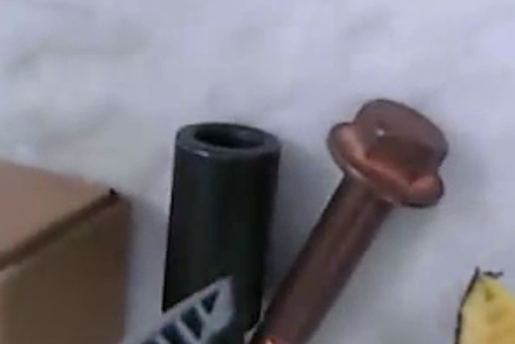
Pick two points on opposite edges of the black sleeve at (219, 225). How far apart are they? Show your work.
Real size: about 2.0 cm
Edge pixels: (169, 220), (270, 230)
Size in the image = sqrt((270 - 169)^2 + (230 - 220)^2) = 101 px
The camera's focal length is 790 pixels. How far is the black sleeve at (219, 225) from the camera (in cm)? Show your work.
Distance = focal length * real size / size in the image = 790 * 2.0 / 101 = 15.6 cm
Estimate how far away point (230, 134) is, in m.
0.152
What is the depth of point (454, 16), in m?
0.140
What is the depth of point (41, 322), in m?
0.147
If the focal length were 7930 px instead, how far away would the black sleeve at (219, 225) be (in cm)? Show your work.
Distance = focal length * real size / size in the image = 7930 * 2.0 / 101 = 157.0 cm
